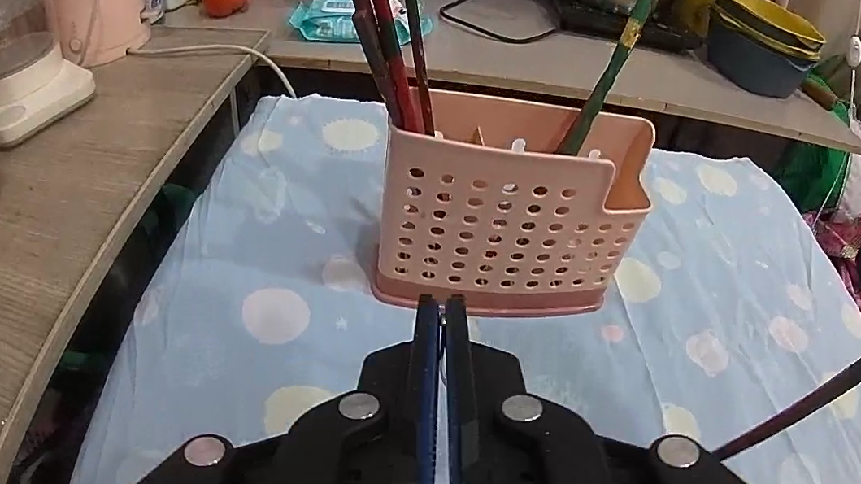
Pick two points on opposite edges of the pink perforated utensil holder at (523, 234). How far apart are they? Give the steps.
Actual span ≈ 15.8 cm
Edge pixels: (502, 315), (527, 102)
Span in the image = √((527 − 502)² + (315 − 102)²) = 214 px
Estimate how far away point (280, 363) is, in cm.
30.3
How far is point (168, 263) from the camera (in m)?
0.351
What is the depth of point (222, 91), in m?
0.501
